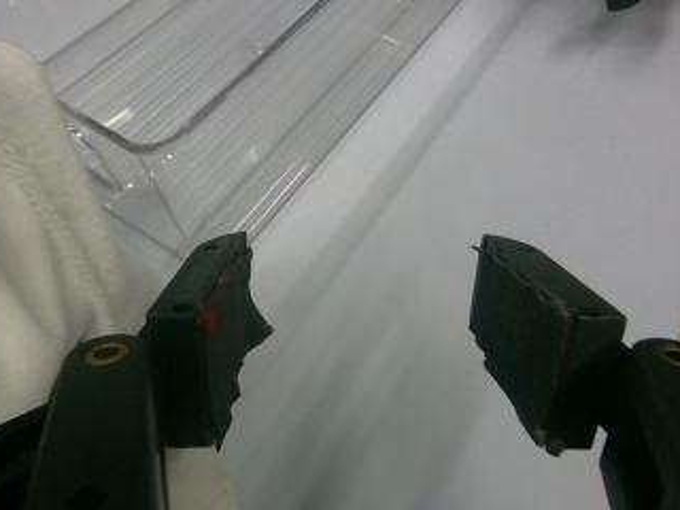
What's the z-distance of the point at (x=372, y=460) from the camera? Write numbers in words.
one hundred fifty-eight millimetres
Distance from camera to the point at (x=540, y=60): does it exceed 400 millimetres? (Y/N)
N
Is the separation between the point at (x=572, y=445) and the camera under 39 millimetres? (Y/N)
N
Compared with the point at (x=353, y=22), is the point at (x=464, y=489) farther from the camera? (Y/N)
N
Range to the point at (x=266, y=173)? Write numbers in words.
two hundred twenty-one millimetres
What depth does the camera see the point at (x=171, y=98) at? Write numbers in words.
two hundred forty-seven millimetres
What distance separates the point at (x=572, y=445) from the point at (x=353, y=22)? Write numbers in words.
two hundred seventy-three millimetres
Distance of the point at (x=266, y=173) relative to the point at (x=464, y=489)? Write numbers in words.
one hundred fifty-five millimetres
